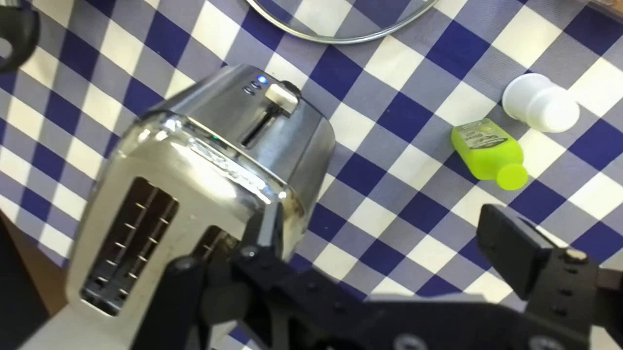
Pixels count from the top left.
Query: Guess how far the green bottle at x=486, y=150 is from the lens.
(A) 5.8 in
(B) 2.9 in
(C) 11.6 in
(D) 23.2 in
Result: (C)
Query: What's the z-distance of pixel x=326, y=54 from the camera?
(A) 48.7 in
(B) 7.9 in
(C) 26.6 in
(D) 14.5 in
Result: (D)
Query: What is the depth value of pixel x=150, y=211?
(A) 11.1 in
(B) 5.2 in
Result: (A)
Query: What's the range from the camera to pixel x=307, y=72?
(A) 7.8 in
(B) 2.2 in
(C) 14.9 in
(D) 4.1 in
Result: (C)
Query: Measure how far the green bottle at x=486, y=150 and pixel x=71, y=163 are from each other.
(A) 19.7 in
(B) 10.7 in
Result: (A)
